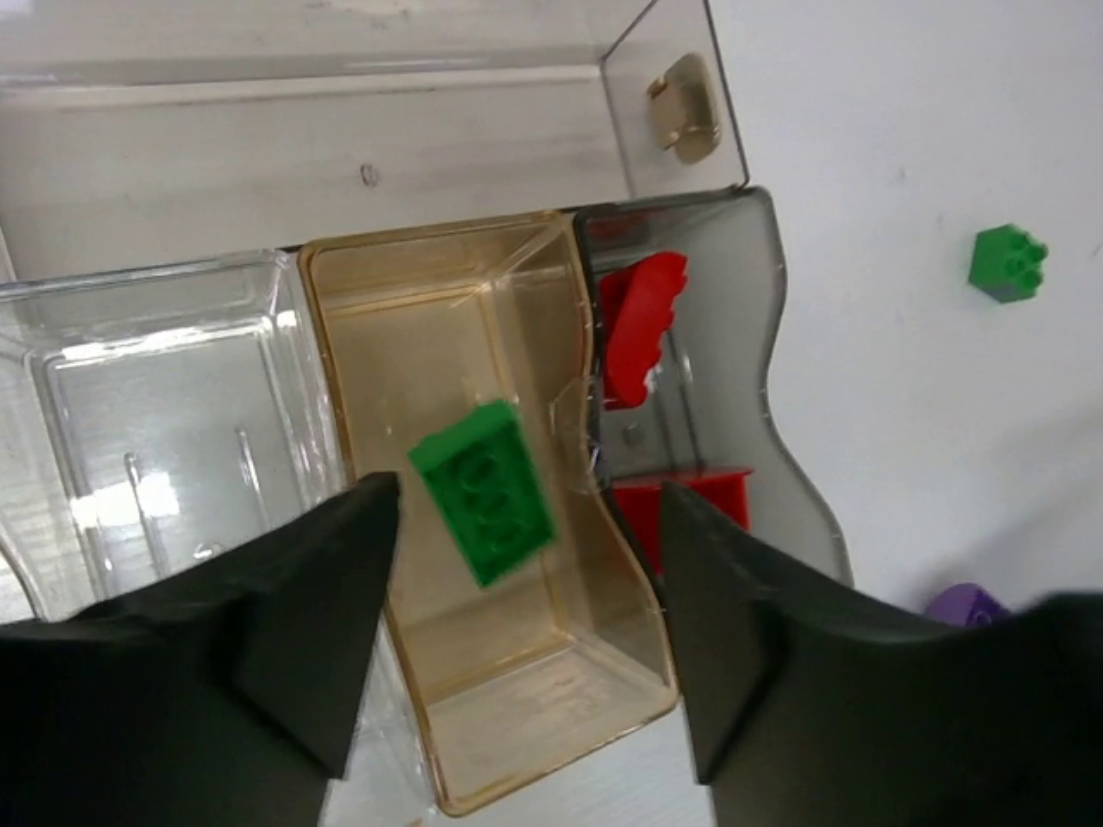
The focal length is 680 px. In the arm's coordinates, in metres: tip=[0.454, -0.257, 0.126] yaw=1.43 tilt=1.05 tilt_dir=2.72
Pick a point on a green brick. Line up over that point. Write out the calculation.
Green brick: pixel (476, 469)
Spot straight below the gripper: (441, 493)
Offset right in the image: about 0.010 m
Offset up in the image: about 0.007 m
Image right, in the arm's axes = (cos(yaw), sin(yaw)) = (cos(1.43), sin(1.43)) = (0.140, 0.990)
Image up, in the arm's axes = (-sin(yaw), cos(yaw)) = (-0.990, 0.140)
Move = offset right * image right + offset up * image up = 0.010 * (0.140, 0.990) + 0.007 * (-0.990, 0.140) = (-0.006, 0.011) m
Target = tip + move = (0.454, -0.257) + (-0.006, 0.011) = (0.448, -0.246) m
Distance to move = sqrt((-0.006)^2 + 0.011^2) = 0.013 m
Lined up before moving (within 0.02 m)? 0.013 < 0.02, so yes
